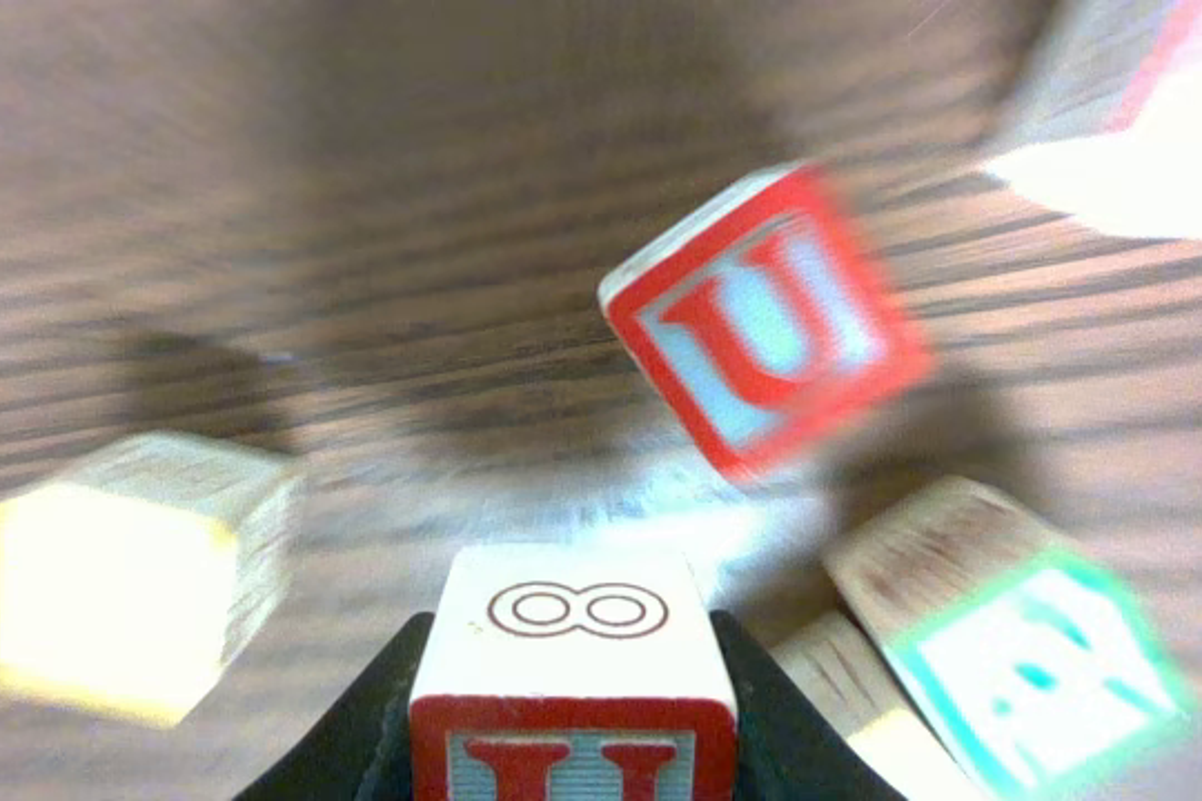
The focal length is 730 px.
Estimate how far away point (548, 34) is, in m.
0.112
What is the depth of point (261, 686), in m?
0.140
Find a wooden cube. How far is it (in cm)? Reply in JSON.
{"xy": [766, 334], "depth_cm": 9.0}
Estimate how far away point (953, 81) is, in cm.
11.1
